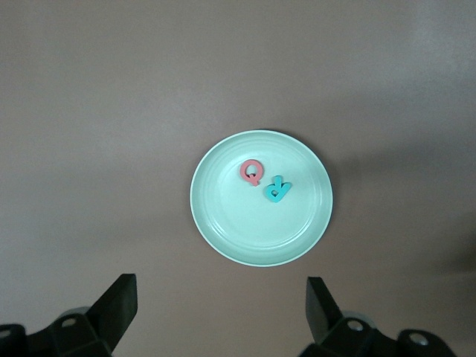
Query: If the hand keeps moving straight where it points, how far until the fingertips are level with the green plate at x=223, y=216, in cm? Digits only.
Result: 27.2
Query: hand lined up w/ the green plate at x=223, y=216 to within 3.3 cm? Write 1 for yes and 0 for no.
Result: 1
